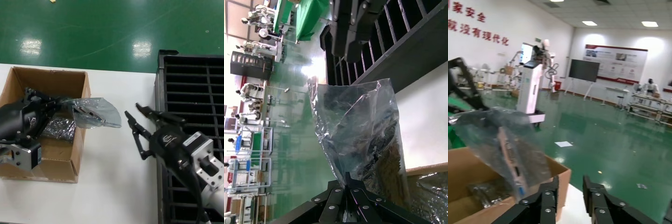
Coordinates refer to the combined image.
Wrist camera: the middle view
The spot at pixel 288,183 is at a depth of 4.3 m.
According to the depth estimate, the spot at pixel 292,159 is 4.2 m from the camera.
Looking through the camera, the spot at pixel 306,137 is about 3.5 m away.
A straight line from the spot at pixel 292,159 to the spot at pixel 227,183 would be 3.6 m long.
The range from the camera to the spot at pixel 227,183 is 6.1 m.
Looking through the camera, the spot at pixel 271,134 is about 6.4 m away.
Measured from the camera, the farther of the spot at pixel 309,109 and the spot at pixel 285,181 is the spot at pixel 285,181.
